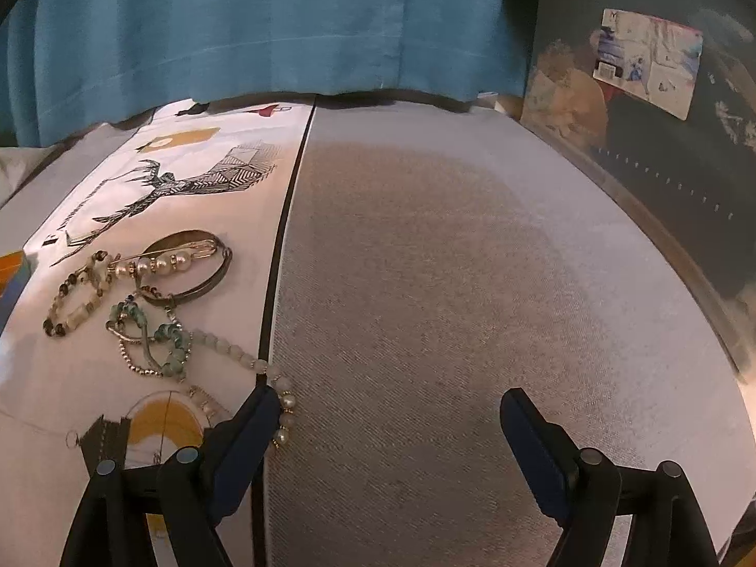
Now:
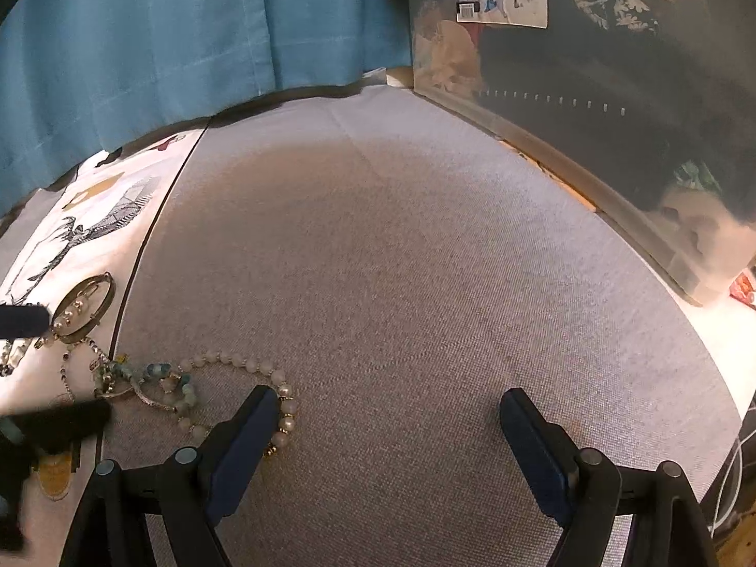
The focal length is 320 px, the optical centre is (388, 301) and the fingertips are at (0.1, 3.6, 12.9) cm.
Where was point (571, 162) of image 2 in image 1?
[673, 241]
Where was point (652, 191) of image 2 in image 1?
[734, 285]
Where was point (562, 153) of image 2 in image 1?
[666, 229]
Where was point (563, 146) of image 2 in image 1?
[669, 225]
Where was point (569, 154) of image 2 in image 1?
[673, 233]
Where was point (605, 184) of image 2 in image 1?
[698, 268]
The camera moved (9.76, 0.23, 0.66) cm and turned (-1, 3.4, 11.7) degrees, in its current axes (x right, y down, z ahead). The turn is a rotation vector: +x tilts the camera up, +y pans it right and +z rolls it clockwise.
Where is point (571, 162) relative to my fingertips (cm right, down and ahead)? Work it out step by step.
In image 1: (673, 241)
Lens distortion: too large to triangulate
Depth ≈ 23.7 cm
Right of the camera ≈ 16.7 cm
Down from the camera ≈ -12.6 cm
From the fingertips = (right, down, depth) − fingertips = (16.7, -12.6, 23.7) − (0.1, 3.6, 12.9) = (16.6, -16.2, 10.8) cm
Would closing now pinch that exact spot? no
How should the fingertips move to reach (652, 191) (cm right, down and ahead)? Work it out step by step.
In image 1: (734, 285)
Lens distortion: too large to triangulate
Depth ≈ 16.6 cm
Right of the camera ≈ 19.6 cm
Down from the camera ≈ -8.2 cm
From the fingertips = (right, down, depth) − fingertips = (19.6, -8.2, 16.6) − (0.1, 3.6, 12.9) = (19.5, -11.8, 3.7) cm
Would closing now pinch that exact spot? no
